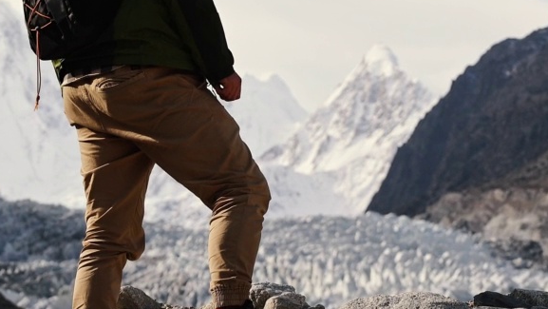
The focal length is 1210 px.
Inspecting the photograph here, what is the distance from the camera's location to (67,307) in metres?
24.7

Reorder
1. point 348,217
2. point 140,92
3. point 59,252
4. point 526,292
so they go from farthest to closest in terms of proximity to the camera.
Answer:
point 348,217 → point 59,252 → point 526,292 → point 140,92

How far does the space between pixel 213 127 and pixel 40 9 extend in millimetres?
754

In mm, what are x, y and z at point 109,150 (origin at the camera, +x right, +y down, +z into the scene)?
(-594, -13, 4345)

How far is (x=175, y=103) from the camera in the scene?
415 centimetres

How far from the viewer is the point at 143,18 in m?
4.11

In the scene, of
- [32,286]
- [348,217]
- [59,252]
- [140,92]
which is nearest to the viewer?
[140,92]

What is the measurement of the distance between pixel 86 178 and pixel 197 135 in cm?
49

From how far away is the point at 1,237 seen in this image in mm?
35802

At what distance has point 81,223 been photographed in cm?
3716

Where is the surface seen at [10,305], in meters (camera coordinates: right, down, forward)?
(-4.76, 2.74, 21.70)

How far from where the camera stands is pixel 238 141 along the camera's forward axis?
14.1ft

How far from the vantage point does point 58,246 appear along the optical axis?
3432cm

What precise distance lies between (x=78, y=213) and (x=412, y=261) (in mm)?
11262

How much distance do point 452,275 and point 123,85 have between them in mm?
31515

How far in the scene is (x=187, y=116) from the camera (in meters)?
4.16

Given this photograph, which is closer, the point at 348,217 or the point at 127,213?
the point at 127,213

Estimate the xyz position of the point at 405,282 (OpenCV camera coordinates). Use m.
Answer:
(3.57, 3.50, 33.77)

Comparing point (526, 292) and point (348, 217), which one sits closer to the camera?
point (526, 292)

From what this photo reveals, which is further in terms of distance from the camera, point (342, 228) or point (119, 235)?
point (342, 228)

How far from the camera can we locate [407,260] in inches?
1384

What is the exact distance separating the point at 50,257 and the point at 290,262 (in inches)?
262

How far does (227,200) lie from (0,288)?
23369mm
